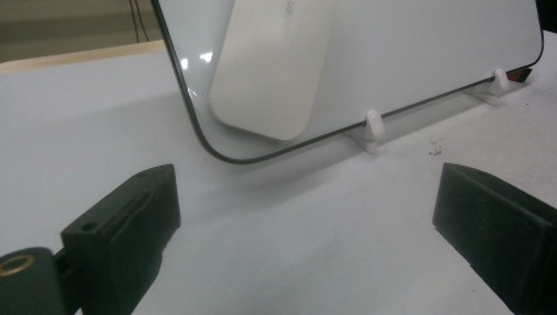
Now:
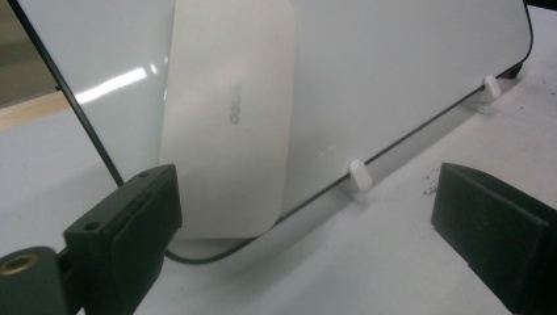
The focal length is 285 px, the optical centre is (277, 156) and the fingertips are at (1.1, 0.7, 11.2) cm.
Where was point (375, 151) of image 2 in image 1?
[390, 108]
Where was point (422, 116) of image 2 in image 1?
[435, 89]
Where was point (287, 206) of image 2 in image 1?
[309, 132]
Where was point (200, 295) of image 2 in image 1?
[223, 199]
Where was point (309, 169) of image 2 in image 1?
[333, 108]
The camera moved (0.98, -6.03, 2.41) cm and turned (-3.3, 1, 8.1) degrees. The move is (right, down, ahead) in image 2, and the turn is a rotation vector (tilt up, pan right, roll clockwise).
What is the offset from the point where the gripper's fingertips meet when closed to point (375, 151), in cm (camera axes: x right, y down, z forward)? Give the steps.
Same point in image 1: (390, 108)
Lens distortion: small
With the camera's turn undone = (390, 108) rotated by (3.3, -1, -8.1) degrees = (377, 76)
Shift in y = 76 - 151 = -75 px
Pixels from centre = 76 - 156 = -80 px
Depth = (focal length × move down - pixels from centre × move ahead) / shift = (285 × (-6.03) - (-80) × 2.41) / (-75) = (-1718.55 - (-192.8)) / (-75) = -1525.75 / (-75) = 20.3 cm
Right of the camera = (x - centre x) × depth / focal length = (375 - 277) × 20.3 / 285 = 7.0 cm
Down from the camera = (y - centre y) × depth / focal length = (151 - 156) × 20.3 / 285 = -0.4 cm
From the fingertips = (right, down, depth) - fingertips = (7.0, -0.4, 20.3) - (1.1, 0.7, 11.2) = (5.9, -1.1, 9.1) cm
If I closed now, would that point be between the fingertips? no
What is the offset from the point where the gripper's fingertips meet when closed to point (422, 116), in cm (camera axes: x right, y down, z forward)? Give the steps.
Same point in image 1: (435, 89)
Lens distortion: small
With the camera's turn undone = (435, 89) rotated by (3.3, -1, -8.1) degrees = (419, 51)
Shift in y = 51 - 116 = -65 px
Pixels from centre = 51 - 156 = -105 px
Depth = (focal length × move down - pixels from centre × move ahead) / shift = (285 × (-6.03) - (-105) × 2.41) / (-65) = (-1718.55 - (-253.05)) / (-65) = -1465.5 / (-65) = 22.5 cm
Right of the camera ≈ 11.5 cm
Down from the camera ≈ -3.3 cm
From the fingertips = (right, down, depth) - fingertips = (11.5, -3.3, 22.5) - (1.1, 0.7, 11.2) = (10.4, -4.0, 11.3) cm
If I closed now, would that point be between the fingertips? no
